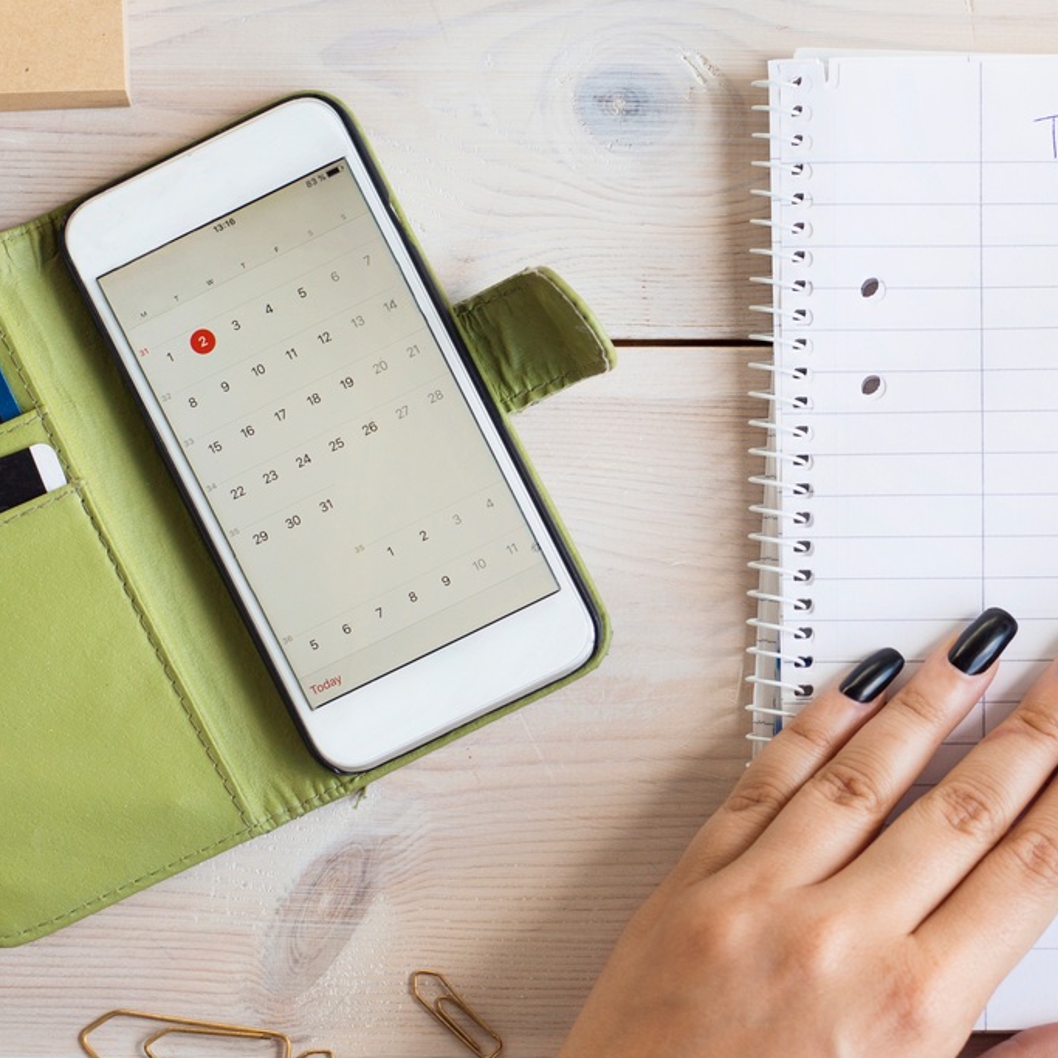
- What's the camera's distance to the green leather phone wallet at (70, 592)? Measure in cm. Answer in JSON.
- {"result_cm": 47.5}
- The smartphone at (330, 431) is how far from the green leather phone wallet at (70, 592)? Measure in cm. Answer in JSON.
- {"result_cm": 6.6}
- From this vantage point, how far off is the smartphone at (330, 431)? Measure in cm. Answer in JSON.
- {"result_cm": 47.6}
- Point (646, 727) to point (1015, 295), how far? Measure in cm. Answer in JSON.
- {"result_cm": 12.6}
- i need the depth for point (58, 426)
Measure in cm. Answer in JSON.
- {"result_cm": 47.8}
